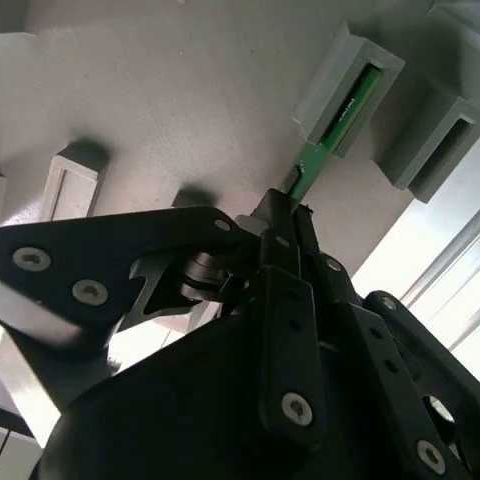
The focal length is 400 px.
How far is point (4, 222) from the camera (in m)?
0.176
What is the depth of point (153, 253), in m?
0.094
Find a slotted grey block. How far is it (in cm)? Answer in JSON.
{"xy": [447, 125], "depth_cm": 12.8}
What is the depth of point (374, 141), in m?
0.154
